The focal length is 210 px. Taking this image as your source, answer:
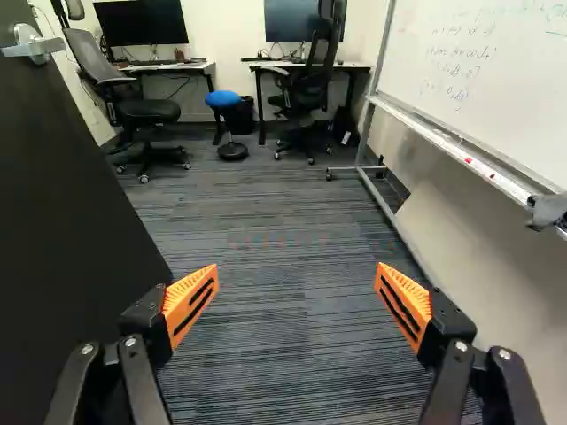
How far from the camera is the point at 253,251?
129.6 cm

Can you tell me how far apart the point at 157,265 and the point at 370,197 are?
1.558 meters

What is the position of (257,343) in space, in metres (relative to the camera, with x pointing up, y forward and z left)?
(-0.530, 0.906, 0.146)

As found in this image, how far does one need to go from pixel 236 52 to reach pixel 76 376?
3.143m

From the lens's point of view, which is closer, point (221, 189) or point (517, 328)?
point (517, 328)

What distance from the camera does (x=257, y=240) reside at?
1370 millimetres

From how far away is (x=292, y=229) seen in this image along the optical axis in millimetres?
1449

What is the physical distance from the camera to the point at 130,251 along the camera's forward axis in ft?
2.466

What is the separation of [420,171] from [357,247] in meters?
0.740

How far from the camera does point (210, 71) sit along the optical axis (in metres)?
2.369

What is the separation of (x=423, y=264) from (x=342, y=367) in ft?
2.277

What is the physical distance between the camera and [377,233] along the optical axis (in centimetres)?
143.1

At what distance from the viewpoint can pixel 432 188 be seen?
1.188 meters

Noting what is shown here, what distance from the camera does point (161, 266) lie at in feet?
3.262

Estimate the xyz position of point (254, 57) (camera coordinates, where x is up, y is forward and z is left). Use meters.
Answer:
(1.955, 2.472, 0.430)

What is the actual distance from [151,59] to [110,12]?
1.589ft

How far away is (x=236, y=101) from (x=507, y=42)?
5.900 ft

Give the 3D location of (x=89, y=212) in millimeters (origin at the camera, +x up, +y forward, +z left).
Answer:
(27, 576, 560)

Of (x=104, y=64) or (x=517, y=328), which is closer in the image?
(x=517, y=328)

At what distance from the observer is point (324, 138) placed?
273.9 centimetres

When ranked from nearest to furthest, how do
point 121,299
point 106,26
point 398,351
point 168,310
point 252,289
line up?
1. point 168,310
2. point 121,299
3. point 398,351
4. point 252,289
5. point 106,26

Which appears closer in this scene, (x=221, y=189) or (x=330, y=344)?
(x=330, y=344)

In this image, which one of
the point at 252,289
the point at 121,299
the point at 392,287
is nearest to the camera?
the point at 392,287
